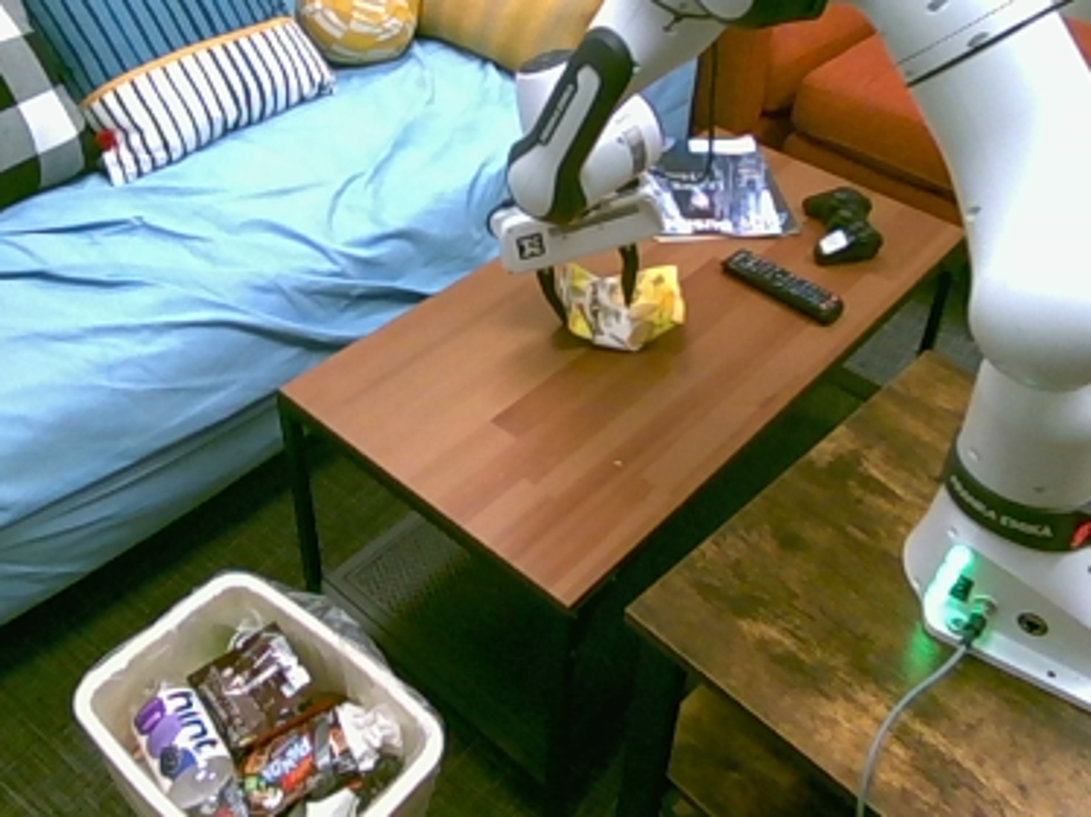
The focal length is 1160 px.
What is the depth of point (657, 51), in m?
1.029
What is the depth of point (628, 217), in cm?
136.3
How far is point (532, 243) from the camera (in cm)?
136.1
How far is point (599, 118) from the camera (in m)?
1.075
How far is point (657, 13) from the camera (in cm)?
100.9
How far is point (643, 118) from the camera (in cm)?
120.9
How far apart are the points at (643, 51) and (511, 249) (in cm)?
38.8
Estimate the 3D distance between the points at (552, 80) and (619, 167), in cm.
12.5
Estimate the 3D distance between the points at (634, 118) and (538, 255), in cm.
23.7
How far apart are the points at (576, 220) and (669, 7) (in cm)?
26.2
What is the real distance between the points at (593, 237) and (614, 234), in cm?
2.5
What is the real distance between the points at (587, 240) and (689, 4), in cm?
43.1
